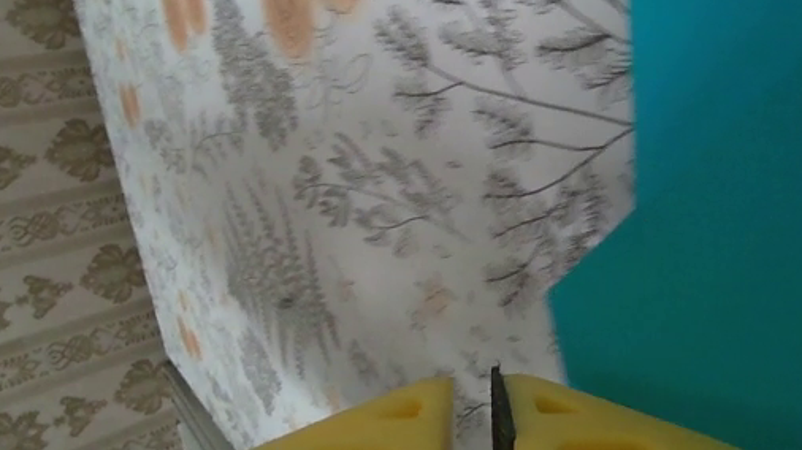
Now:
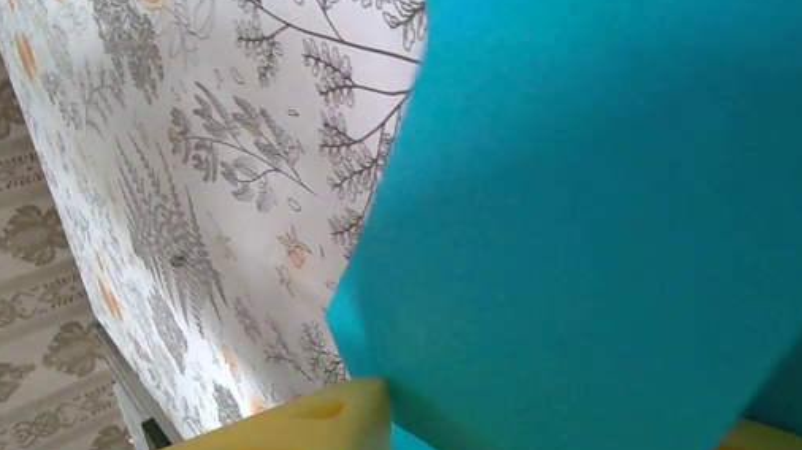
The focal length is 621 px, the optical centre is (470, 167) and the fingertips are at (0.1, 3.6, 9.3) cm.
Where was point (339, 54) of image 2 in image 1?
[520, 111]
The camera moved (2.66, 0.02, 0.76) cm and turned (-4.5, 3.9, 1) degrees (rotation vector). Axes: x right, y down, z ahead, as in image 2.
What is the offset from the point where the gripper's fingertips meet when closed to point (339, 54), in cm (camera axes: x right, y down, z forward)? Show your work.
Match in image 1: (520, 111)
Lens distortion: small
With the camera's turn undone = (520, 111) rotated by (4.5, -3.9, -1) degrees = (476, 61)
Parallax in x = 476 - 339 = 137 px
Pixels from centre = 476 - 470 = 6 px
Depth = (focal length * move right - pixels from centre * move ahead) / parallax = (621 * 2.66 - 6 * 0.76) / 137 = (1651.86 - 4.56) / 137 = 1647.3 / 137 = 12.0 cm
Right of the camera = (x - centre x) * depth / focal length = (339 - 470) * 12.0 / 621 = -2.5 cm
Down from the camera = (y - centre y) * depth / focal length = (54 - 167) * 12.0 / 621 = -2.2 cm
From the fingertips = (right, down, depth) - fingertips = (-2.5, -2.2, 12.0) - (0.1, 3.6, 9.3) = (-2.6, -5.8, 2.7) cm
Is that point where the fingertips would close? no
